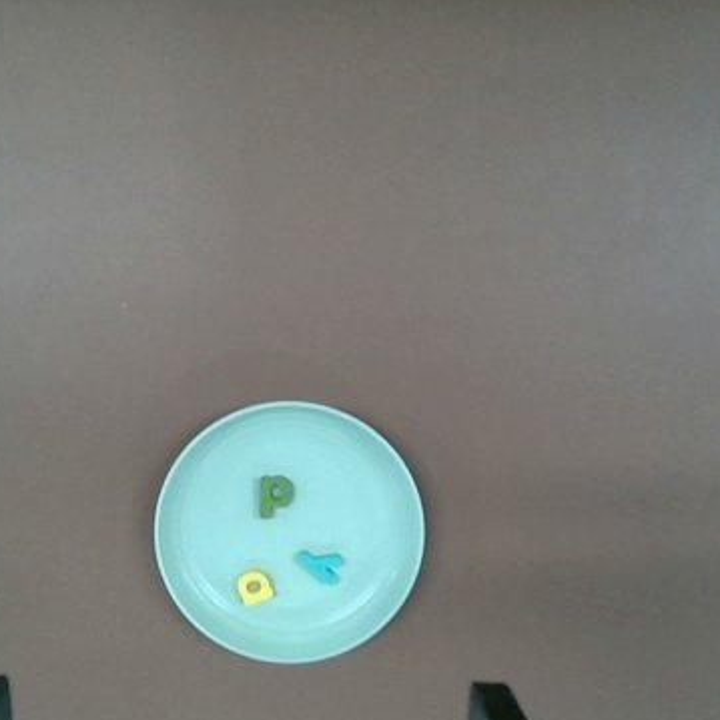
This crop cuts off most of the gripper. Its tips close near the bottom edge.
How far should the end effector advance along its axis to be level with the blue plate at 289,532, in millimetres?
420 millimetres forward.
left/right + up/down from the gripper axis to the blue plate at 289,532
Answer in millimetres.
9 millimetres right, 77 millimetres down.
